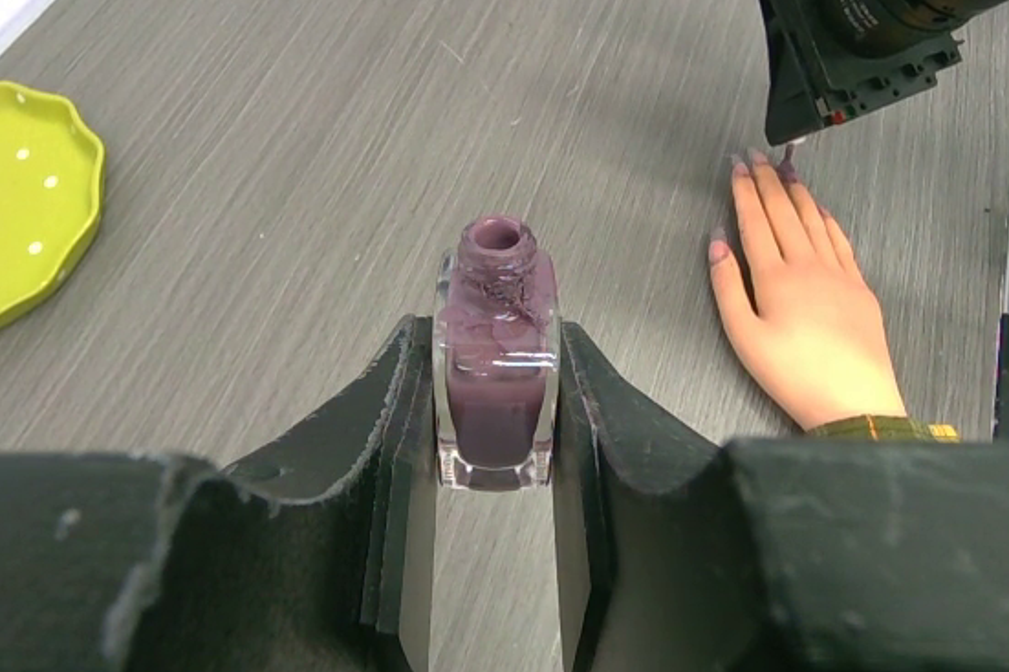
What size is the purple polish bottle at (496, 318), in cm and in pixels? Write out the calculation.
True size: about 4.6 cm
Endpoints: (490, 490), (501, 217)
Size in the image = sqrt((501 - 490)^2 + (490 - 217)^2) = 273 px
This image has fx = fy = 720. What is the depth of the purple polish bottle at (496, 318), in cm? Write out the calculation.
Depth = focal length * true size / size in the image = 720 * 4.6 / 273 = 12.1 cm
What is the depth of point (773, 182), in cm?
43.8
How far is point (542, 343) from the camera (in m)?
0.110
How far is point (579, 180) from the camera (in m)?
0.464
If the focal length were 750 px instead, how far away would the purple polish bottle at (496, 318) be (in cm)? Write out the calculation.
Depth = focal length * true size / size in the image = 750 * 4.6 / 273 = 12.6 cm
